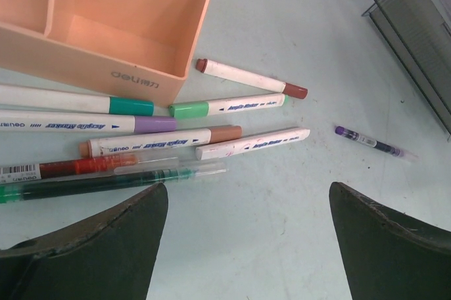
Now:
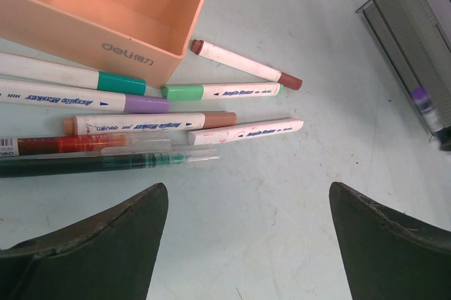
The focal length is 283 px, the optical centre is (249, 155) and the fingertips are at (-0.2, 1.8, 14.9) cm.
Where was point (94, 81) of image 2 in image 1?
[106, 106]
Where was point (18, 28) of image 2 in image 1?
[38, 65]
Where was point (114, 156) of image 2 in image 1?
[126, 175]
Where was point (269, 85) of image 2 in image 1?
[274, 97]
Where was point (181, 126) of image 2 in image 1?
[188, 142]
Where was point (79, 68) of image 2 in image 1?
[93, 95]
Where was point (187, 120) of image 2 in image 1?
[193, 136]
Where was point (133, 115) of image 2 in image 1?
[142, 135]
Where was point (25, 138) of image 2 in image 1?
[46, 162]
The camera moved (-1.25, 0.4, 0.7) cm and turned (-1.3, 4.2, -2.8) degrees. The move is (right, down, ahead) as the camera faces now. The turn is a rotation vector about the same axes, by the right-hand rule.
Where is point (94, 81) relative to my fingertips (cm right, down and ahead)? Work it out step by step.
In image 1: (106, 106)
Lens distortion: small
With the camera's turn undone = (106, 106) rotated by (1.3, -4.2, 2.8) degrees = (81, 89)
Parallax in x = 81 - 94 = -13 px
Pixels from centre = 81 - 249 = -168 px
Depth = (focal length · move right - pixels from centre · move ahead) / parallax = (283 · (-1.25) - (-168) · 0.7) / (-13) = (-353.75 - (-117.6)) / (-13) = -236.15 / (-13) = 18.2 cm
Right of the camera ≈ -10.1 cm
Down from the camera ≈ -4.9 cm
Offset = (right, down, depth) - fingertips = (-10.1, -4.9, 18.2) - (-0.2, 1.8, 14.9) = (-9.9, -6.7, 3.3) cm
Would the fingertips close on that exact spot? no
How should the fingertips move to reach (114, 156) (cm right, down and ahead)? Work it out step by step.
In image 1: (126, 175)
Lens distortion: small
With the camera's turn undone = (126, 175) rotated by (1.3, -4.2, 2.8) degrees = (100, 162)
Parallax in x = 100 - 114 = -14 px
Pixels from centre = 100 - 249 = -149 px
Depth = (focal length · move right - pixels from centre · move ahead) / parallax = (283 · (-1.25) - (-149) · 0.7) / (-14) = (-353.75 - (-104.3)) / (-14) = -249.45 / (-14) = 17.8 cm
Right of the camera = (x - centre x) · depth / focal length = (114 - 249) · 17.8 / 283 = -8.5 cm
Down from the camera = (y - centre y) · depth / focal length = (156 - 155) · 17.8 / 283 = 0.1 cm
Offset = (right, down, depth) - fingertips = (-8.5, 0.1, 17.8) - (-0.2, 1.8, 14.9) = (-8.3, -1.7, 2.9) cm
Would the fingertips close on that exact spot? no
